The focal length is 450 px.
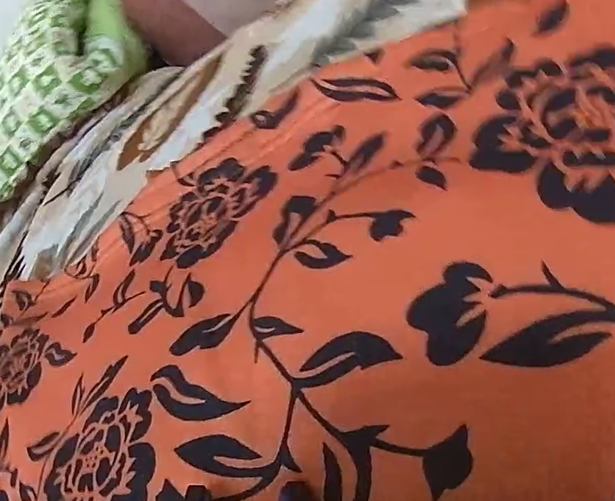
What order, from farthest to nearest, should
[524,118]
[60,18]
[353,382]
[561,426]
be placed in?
[60,18], [524,118], [353,382], [561,426]

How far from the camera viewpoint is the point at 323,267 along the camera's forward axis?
0.139 meters

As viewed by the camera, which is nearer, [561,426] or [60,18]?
[561,426]

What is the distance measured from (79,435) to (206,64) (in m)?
0.416

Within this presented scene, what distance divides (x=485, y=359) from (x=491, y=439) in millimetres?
18

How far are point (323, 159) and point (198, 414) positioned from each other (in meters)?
0.113

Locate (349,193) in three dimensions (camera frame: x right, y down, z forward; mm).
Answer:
(15, -20, 159)

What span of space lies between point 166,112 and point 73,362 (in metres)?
0.312

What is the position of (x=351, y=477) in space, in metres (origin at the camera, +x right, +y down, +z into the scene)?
(0.011, 0.049, 0.090)

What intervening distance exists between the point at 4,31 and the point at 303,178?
0.967m

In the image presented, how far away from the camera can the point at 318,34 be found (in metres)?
0.327

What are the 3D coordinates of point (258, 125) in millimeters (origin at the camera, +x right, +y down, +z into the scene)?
(-24, -69, 239)

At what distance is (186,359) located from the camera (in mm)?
151

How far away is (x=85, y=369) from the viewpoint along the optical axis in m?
0.195

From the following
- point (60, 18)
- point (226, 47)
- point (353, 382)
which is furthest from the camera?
point (60, 18)

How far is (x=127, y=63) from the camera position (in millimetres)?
525

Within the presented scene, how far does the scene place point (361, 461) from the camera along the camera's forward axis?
0.091 metres

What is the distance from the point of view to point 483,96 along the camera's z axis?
0.148 meters

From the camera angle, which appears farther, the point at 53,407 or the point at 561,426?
the point at 53,407

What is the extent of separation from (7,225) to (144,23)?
1.116ft

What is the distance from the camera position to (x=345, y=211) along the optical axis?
15.3 cm

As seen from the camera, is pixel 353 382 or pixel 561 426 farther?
pixel 353 382

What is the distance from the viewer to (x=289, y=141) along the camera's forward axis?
212 millimetres
